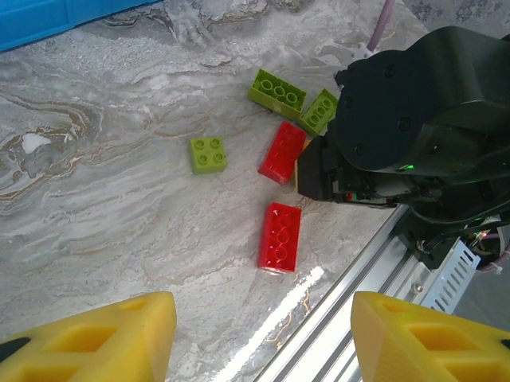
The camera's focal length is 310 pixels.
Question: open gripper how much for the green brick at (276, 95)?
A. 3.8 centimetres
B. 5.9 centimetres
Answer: A.

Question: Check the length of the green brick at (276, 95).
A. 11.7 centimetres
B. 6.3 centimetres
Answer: B.

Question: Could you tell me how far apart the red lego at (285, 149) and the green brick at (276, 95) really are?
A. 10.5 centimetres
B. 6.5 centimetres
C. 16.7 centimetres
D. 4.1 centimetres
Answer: B.

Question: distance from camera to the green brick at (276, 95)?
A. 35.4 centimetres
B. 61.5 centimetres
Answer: A.

